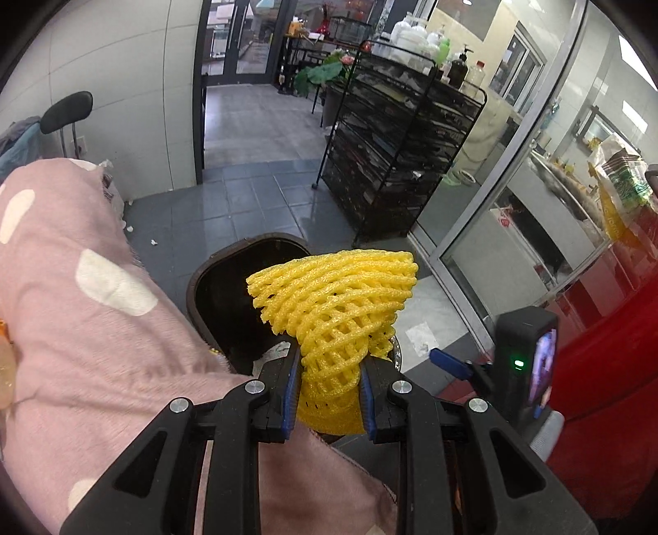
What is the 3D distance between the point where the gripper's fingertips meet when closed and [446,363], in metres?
0.173

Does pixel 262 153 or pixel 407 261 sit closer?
pixel 407 261

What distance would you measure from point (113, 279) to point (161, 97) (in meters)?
1.109

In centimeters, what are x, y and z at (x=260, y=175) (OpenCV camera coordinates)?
(-40.6, -58.3, 133.7)

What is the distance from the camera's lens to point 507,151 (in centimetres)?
69.1

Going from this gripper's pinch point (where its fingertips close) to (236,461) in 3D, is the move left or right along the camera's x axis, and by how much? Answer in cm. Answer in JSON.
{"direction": "left", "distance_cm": 2.2}

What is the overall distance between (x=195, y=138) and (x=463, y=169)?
222.3cm

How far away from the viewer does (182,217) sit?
101.9cm

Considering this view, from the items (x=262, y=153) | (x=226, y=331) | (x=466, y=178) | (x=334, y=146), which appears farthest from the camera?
(x=466, y=178)

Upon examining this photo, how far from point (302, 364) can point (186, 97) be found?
120.7 centimetres

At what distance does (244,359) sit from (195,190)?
3.338 ft

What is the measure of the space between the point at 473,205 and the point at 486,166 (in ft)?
5.513

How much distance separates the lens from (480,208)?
90.1 centimetres

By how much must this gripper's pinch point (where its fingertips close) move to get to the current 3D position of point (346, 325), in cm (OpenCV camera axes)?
(0.6, -1.5, -3.1)

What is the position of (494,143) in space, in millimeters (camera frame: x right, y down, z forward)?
(1584, -1280, 1811)

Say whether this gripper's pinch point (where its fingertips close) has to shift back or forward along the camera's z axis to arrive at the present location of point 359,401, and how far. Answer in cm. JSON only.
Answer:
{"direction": "back", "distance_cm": 3.5}

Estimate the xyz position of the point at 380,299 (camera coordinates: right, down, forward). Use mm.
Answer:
(22, 10, 108)

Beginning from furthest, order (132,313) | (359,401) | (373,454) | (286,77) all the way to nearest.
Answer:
1. (286,77)
2. (373,454)
3. (132,313)
4. (359,401)

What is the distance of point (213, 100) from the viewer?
7.800 ft

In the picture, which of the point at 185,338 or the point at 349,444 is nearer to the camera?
the point at 185,338

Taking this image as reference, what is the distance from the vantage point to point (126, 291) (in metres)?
0.125

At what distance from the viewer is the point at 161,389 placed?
0.092 meters

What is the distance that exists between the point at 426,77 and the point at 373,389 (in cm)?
88.0

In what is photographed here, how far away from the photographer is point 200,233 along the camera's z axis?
3.260 ft

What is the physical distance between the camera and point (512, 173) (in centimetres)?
74.1

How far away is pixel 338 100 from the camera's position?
4.970 feet

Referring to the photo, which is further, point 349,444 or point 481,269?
point 481,269
